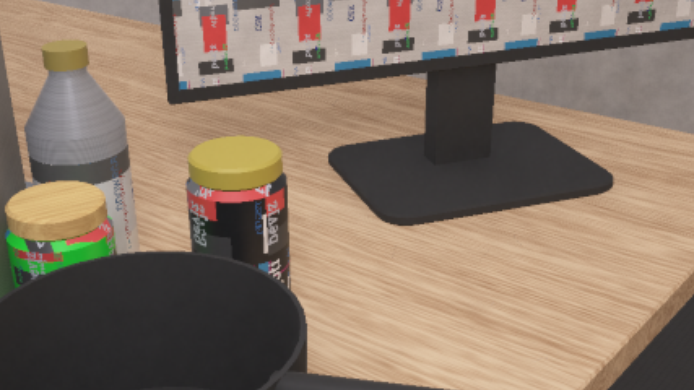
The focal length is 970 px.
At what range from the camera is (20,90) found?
1.14 metres

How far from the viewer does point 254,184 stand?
0.59 meters

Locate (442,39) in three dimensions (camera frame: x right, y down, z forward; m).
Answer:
(0.080, -0.130, 0.834)

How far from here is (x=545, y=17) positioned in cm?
86.0

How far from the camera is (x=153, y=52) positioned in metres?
1.27

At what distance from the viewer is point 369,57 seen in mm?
817

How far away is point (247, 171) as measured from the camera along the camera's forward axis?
584mm

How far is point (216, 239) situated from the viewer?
1.968 feet

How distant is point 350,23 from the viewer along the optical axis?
2.621ft

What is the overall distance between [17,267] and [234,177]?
0.14m

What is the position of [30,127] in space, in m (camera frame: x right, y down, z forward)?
(-0.215, -0.046, 0.651)
